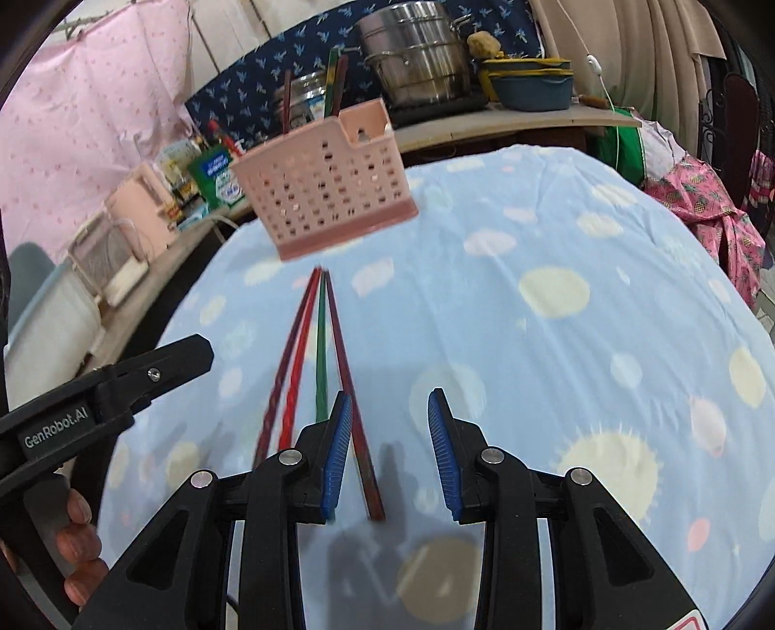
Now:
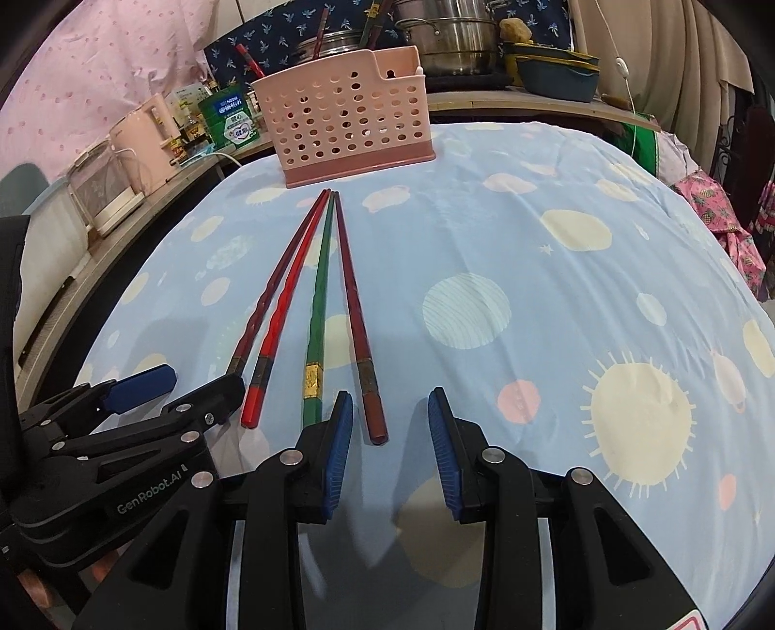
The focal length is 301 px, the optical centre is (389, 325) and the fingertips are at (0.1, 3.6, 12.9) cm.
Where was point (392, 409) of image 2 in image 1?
[387, 499]
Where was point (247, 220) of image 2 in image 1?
[249, 303]
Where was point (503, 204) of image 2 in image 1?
[484, 272]
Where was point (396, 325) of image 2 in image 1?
[390, 425]
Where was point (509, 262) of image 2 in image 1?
[487, 346]
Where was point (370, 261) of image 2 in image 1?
[363, 355]
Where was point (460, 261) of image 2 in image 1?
[444, 353]
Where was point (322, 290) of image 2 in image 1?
[323, 385]
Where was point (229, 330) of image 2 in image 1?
[249, 425]
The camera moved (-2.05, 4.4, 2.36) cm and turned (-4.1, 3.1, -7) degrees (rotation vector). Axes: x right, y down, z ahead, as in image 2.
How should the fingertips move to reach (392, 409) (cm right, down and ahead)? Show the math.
In image 1: (387, 499)
Lens distortion: too large to triangulate
Estimated depth ≈ 12.6 cm
Right of the camera = (x - centre x) × depth / focal length = (392 - 389) × 12.6 / 301 = 0.1 cm
Down from the camera = (y - centre y) × depth / focal length = (409 - 325) × 12.6 / 301 = 3.5 cm
From the fingertips = (right, down, depth) - fingertips = (0.1, 3.5, 12.6) - (0.1, 3.6, 12.9) = (0.0, -0.1, -0.3) cm
Between the fingers? yes
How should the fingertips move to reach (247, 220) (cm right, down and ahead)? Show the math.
In image 1: (249, 303)
Lens distortion: too large to triangulate
Estimated depth ≈ 28.3 cm
Right of the camera ≈ -15.2 cm
Down from the camera ≈ -11.3 cm
From the fingertips = (right, down, depth) - fingertips = (-15.2, -11.3, 28.3) - (0.1, 3.6, 12.9) = (-15.3, -14.9, 15.4) cm
Between the fingers? no
